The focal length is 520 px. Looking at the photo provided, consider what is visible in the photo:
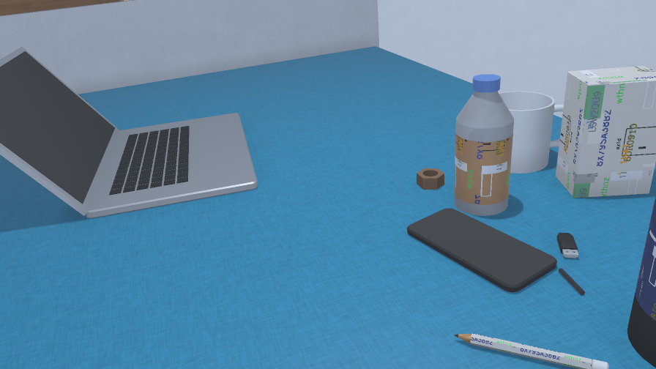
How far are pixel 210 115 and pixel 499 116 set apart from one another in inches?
26.46

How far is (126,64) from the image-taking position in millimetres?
1357

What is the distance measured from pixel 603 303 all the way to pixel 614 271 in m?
0.054

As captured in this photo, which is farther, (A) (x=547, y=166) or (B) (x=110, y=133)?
(B) (x=110, y=133)

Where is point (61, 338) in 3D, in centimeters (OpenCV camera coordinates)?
(-25.1, 14.5, 48.8)

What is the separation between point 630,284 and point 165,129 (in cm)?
80.2

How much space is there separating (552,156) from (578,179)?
13.4cm

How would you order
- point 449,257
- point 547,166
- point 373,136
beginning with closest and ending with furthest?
1. point 449,257
2. point 547,166
3. point 373,136

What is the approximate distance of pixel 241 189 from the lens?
0.737 metres

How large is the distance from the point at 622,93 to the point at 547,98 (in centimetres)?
14.4

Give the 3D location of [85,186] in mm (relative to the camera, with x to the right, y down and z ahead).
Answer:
(-347, 3, 741)

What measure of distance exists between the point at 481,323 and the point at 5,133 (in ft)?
2.036

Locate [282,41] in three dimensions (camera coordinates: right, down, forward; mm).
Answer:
(-128, -406, 1470)

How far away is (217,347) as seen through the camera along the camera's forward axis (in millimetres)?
460

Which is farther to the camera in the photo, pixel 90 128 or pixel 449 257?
pixel 90 128

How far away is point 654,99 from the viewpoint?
583 millimetres

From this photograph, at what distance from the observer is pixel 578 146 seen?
24.29 inches

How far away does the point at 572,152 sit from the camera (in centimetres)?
63.8

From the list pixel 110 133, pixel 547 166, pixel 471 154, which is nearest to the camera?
pixel 471 154

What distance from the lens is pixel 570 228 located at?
0.583m

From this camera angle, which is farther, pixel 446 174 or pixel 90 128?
pixel 90 128

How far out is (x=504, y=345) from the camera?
42.1 cm

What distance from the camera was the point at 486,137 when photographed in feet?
1.899
